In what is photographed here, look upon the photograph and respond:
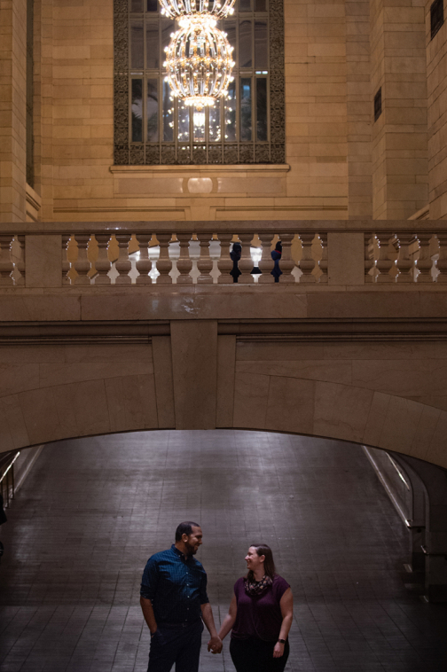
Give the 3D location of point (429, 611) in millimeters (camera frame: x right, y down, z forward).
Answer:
(2732, 3650, 11829)

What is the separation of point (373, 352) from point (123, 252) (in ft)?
7.46

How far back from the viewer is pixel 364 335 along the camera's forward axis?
753 centimetres

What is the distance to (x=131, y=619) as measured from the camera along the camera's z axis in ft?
36.9

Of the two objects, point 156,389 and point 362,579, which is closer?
point 156,389

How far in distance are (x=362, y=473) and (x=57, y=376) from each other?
9540 millimetres

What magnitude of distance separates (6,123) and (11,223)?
11.2 metres

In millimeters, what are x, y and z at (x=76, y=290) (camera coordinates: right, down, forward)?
(-1235, -384, 7500)

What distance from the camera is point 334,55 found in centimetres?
2253

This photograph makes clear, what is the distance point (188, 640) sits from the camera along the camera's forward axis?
19.2 ft

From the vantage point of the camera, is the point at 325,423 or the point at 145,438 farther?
the point at 145,438

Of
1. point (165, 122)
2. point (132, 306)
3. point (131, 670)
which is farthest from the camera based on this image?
point (165, 122)

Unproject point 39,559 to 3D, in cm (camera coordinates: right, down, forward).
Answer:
(-276, 336, 1329)

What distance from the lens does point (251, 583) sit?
5.88m

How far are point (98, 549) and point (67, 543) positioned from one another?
553 millimetres

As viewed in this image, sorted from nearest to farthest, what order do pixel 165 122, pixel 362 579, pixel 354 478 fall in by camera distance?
pixel 362 579 → pixel 354 478 → pixel 165 122

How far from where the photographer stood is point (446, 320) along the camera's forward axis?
7.50 meters

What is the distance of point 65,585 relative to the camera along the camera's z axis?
12.4 m

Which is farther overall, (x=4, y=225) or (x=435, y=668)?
(x=435, y=668)

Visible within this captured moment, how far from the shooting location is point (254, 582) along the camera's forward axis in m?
5.87

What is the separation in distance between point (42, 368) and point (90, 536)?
6886mm

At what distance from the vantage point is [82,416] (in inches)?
293

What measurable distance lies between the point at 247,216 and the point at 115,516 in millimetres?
9953
